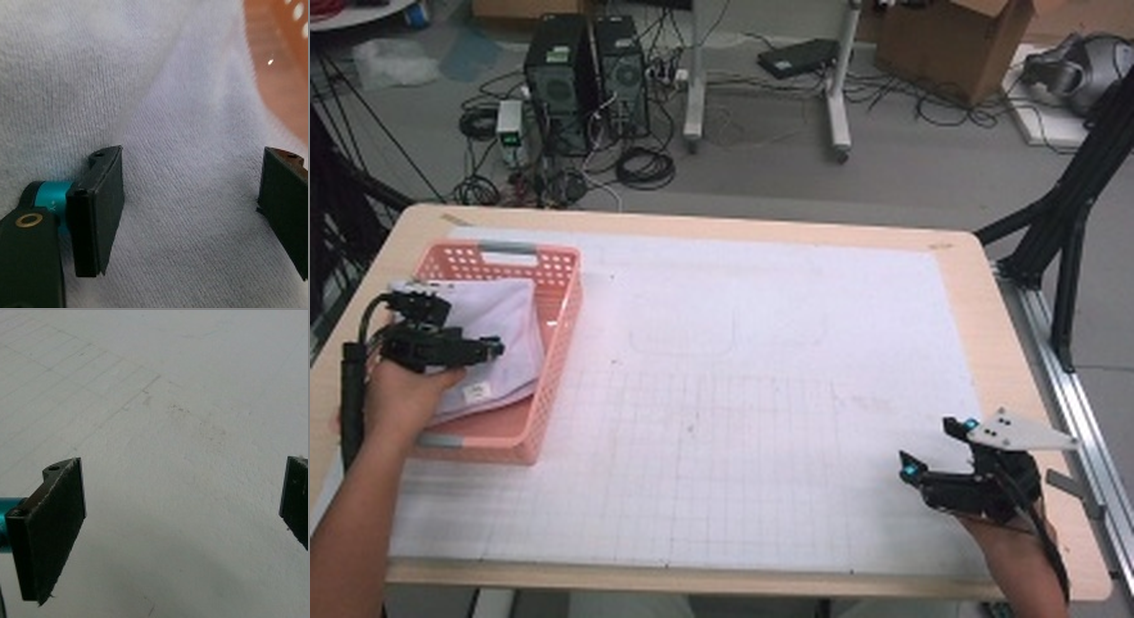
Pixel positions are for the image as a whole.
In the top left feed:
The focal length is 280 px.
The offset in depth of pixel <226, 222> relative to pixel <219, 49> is -4.6 cm.
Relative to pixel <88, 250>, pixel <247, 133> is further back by 7.3 cm.
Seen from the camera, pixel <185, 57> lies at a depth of 15.4 cm.
